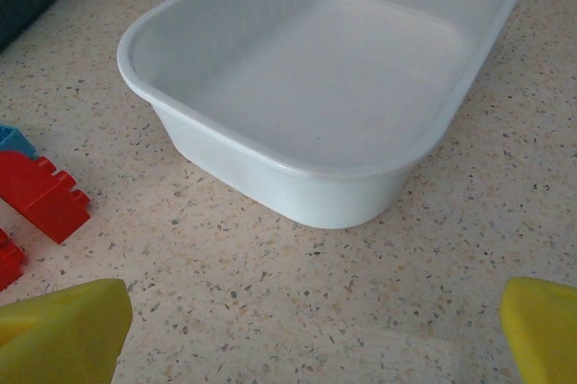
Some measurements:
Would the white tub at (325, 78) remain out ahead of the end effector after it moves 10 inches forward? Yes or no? No.
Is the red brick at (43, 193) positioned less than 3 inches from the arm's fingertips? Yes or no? No.
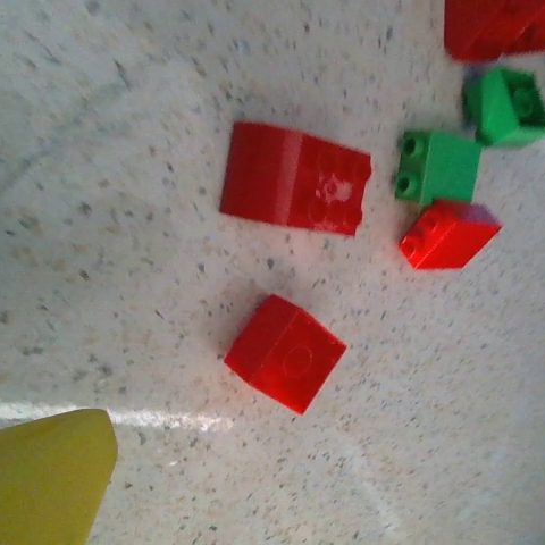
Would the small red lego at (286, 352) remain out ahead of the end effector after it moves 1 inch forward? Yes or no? Yes.
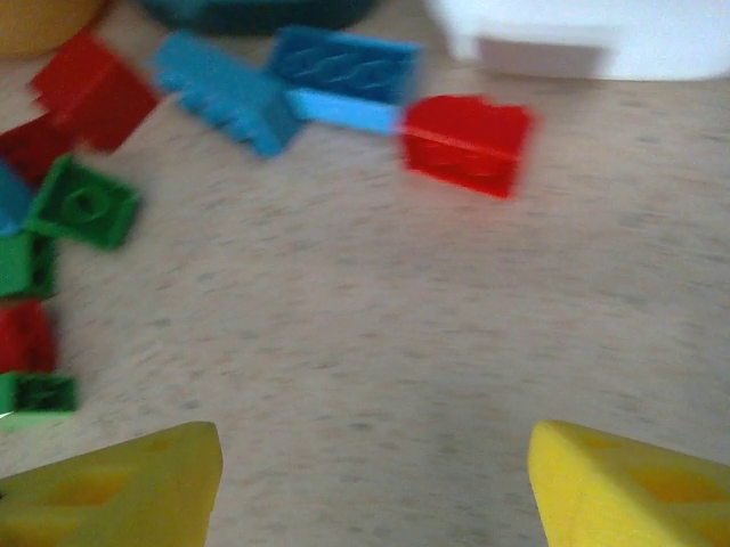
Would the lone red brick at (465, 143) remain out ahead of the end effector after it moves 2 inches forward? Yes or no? Yes.
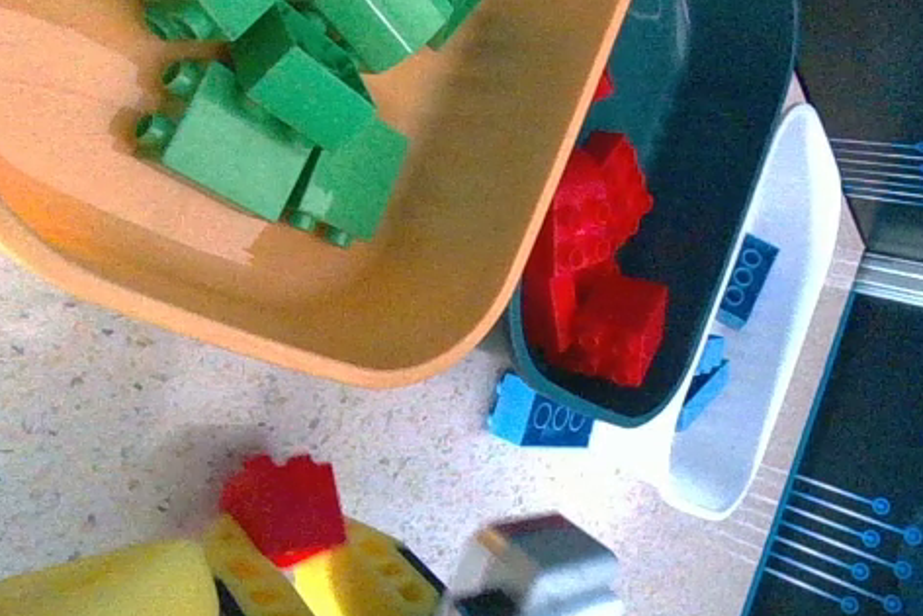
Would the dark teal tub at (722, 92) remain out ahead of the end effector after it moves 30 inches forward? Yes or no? No.
